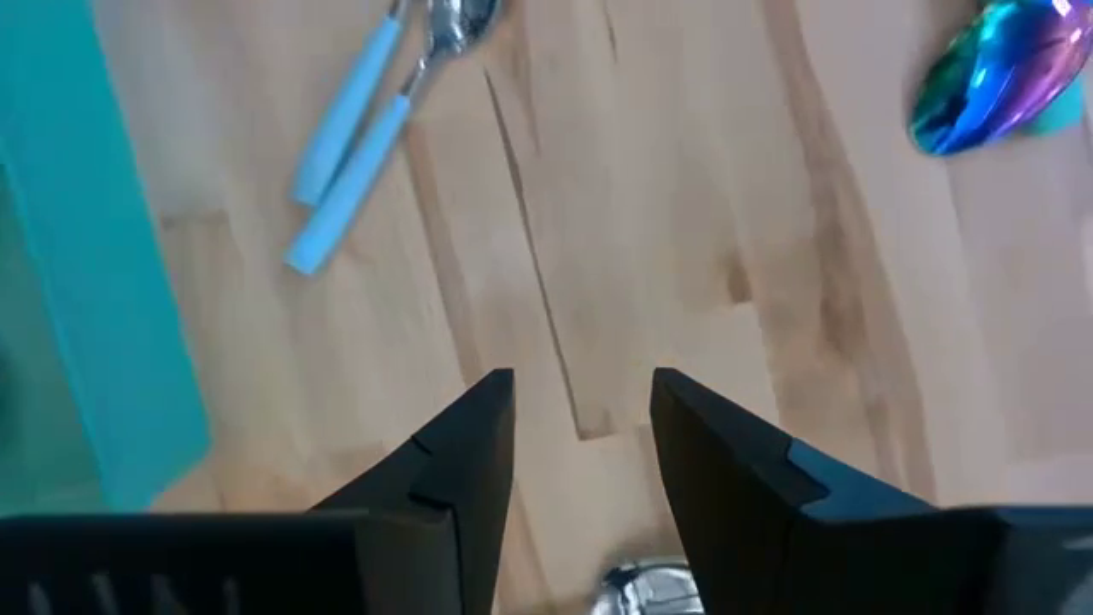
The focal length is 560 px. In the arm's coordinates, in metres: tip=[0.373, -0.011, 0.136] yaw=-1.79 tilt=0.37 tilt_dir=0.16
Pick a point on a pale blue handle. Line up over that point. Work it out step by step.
Pale blue handle: pixel (316, 241)
Spot straight below the gripper: (614, 342)
Gap right in the image ≈ -0.128 m
Gap up in the image ≈ 0.044 m
Image right, in the arm's axes = (cos(yaw), sin(yaw)) = (cos(-1.79), sin(-1.79)) = (-0.217, -0.976)
Image up, in the arm's axes = (-sin(yaw), cos(yaw)) = (0.976, -0.217)
Move = gap right × image right + gap up × image up = -0.128 × (-0.217, -0.976) + 0.044 × (0.976, -0.217) = (0.071, 0.115) m
New position = tip + move = (0.373, -0.011) + (0.071, 0.115) = (0.444, 0.104) m
Distance to move = √(0.071² + 0.115²) = 0.135 m
Lined up to begin with (within 0.02 m)? 0.135 ≥ 0.02, so no
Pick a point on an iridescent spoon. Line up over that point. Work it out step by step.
Iridescent spoon: pixel (1011, 62)
Spot straight below the gripper: (614, 342)
Gap right in the image ≈ 0.151 m
Gap up in the image ≈ 0.108 m
Image right, in the arm's axes = (cos(yaw), sin(yaw)) = (cos(-1.79), sin(-1.79)) = (-0.217, -0.976)
Image up, in the arm's axes = (-sin(yaw), cos(yaw)) = (0.976, -0.217)
Move = gap right × image right + gap up × image up = 0.151 × (-0.217, -0.976) + 0.108 × (0.976, -0.217) = (0.073, -0.171) m
New position = tip + move = (0.373, -0.011) + (0.073, -0.171) = (0.446, -0.182) m
Distance to move = √(0.073² + (-0.171)²) = 0.186 m
Lined up to begin with (within 0.02 m)? 0.186 ≥ 0.02, so no
